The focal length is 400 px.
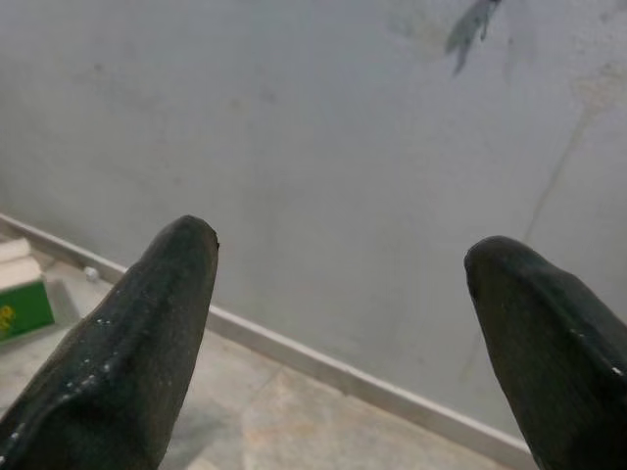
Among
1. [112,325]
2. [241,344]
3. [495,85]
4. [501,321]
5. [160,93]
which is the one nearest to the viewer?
[112,325]

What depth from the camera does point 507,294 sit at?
82 millimetres

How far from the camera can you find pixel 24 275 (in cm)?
93.8

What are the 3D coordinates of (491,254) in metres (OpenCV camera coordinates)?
(0.041, 0.006, 0.090)

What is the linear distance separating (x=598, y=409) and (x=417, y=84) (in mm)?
605

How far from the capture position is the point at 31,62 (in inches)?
35.07

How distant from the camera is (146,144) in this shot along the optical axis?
0.869 m

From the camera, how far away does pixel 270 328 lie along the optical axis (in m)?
0.987

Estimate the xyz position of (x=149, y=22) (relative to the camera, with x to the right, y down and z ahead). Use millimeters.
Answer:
(-315, -399, 762)

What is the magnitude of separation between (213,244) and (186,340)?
3.0cm

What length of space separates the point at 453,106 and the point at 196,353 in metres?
0.601

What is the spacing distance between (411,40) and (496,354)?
0.583 meters

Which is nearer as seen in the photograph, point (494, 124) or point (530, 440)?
point (530, 440)

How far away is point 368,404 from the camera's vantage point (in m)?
0.946

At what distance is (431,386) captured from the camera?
2.836ft

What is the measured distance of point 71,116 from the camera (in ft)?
3.006

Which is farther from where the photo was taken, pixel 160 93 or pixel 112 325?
pixel 160 93

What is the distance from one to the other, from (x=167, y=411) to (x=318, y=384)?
973 mm

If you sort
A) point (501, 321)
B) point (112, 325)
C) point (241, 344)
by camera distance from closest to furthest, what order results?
point (112, 325) → point (501, 321) → point (241, 344)

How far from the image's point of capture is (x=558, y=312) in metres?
0.067

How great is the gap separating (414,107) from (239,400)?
74.3cm

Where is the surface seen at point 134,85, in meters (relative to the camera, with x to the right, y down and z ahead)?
(-0.369, -0.297, 0.820)

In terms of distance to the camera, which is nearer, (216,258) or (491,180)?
(216,258)
